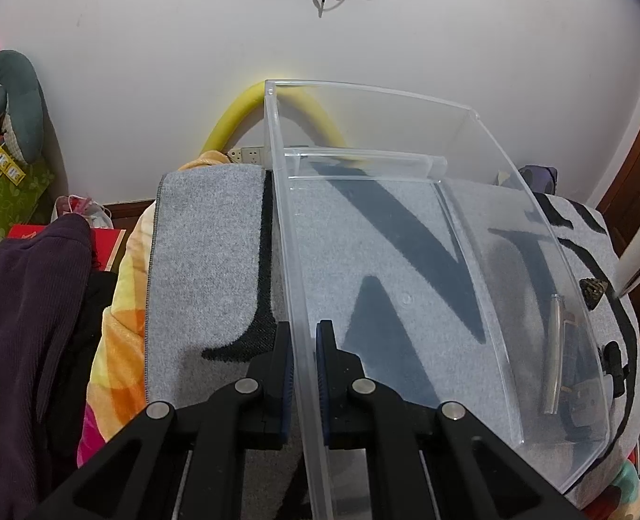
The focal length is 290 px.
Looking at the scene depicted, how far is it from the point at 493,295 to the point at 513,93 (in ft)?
3.856

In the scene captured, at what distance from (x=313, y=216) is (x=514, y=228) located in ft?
0.463

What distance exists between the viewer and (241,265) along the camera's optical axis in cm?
17.0

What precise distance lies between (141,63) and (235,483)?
3.436 ft

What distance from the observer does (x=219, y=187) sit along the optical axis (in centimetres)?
19.6

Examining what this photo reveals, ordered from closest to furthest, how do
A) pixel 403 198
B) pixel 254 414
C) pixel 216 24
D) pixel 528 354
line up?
pixel 254 414 < pixel 528 354 < pixel 403 198 < pixel 216 24

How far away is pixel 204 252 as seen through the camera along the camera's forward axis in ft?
0.565

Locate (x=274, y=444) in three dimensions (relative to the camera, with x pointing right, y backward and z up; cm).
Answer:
(-1.2, -6.5, -4.9)

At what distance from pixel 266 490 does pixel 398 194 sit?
0.731ft

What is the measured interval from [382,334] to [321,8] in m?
0.904

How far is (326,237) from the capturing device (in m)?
0.192

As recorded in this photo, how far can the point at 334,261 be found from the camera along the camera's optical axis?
18.4 cm

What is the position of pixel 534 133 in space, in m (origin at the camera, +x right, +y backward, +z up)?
(1.032, -0.997, 0.591)

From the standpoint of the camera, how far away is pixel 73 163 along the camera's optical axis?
0.826 metres

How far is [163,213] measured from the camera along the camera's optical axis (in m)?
0.183

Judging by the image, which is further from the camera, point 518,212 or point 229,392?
point 518,212

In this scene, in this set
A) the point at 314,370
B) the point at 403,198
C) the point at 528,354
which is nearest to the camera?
the point at 314,370

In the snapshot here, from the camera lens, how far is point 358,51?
740mm

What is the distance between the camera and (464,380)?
15.5 centimetres

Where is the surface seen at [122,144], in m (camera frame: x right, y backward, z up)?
(-0.743, -0.844, 0.440)

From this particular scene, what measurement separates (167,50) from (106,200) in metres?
0.743

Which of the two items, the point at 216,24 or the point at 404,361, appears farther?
the point at 216,24
